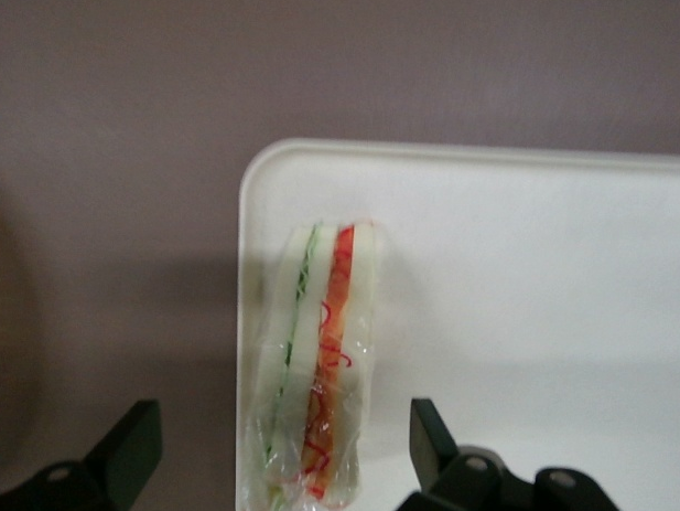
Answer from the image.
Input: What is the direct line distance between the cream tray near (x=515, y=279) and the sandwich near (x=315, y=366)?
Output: 0.126 meters
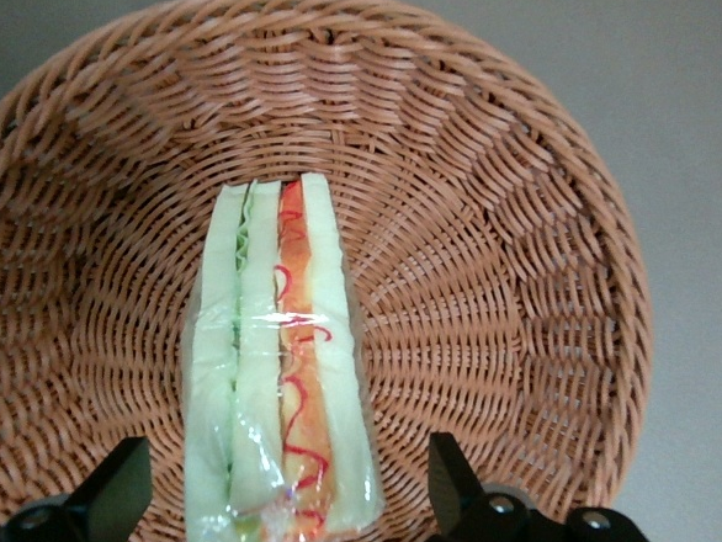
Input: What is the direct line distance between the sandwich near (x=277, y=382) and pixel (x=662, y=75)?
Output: 0.241 meters
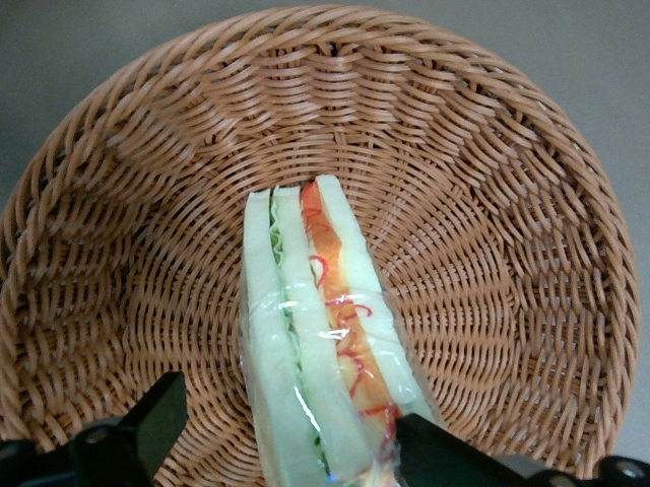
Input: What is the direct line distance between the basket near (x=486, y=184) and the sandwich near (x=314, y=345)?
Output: 0.134 meters
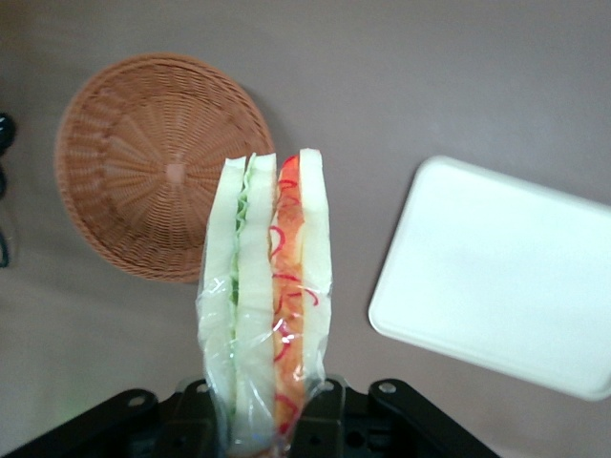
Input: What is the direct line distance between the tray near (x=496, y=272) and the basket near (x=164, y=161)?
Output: 0.498 meters
